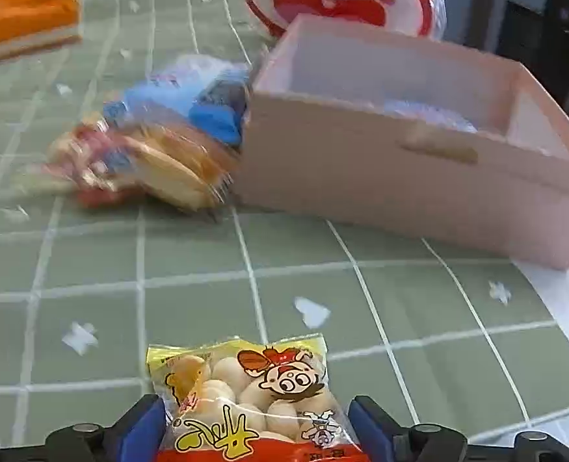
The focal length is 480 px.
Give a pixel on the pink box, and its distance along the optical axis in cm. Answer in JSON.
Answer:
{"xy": [412, 175], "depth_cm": 24.2}

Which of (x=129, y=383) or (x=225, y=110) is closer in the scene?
(x=129, y=383)

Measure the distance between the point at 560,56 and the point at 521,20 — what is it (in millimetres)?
249

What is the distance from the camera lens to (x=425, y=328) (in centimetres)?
20.6

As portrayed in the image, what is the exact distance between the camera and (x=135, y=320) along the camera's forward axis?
0.196 m

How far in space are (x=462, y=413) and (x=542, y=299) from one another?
94 mm

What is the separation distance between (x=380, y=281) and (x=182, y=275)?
9.3 cm

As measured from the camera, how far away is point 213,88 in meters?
0.340

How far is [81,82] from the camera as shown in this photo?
412 mm

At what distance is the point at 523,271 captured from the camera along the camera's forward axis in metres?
0.247

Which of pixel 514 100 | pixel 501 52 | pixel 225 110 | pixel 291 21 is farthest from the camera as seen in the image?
pixel 501 52

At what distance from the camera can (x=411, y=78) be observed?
39.2 cm

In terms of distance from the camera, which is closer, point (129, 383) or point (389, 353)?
point (129, 383)

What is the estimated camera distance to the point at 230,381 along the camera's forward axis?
5.35 inches

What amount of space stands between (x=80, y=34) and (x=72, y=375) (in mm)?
493

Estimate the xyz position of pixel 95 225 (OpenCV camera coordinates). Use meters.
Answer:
(-0.099, -0.005, 0.244)

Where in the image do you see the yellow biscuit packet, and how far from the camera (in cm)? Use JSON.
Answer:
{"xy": [255, 416], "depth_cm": 12.5}

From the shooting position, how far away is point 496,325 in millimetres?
212

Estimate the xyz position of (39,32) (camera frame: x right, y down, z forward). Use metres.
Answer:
(-0.282, -0.245, 0.491)
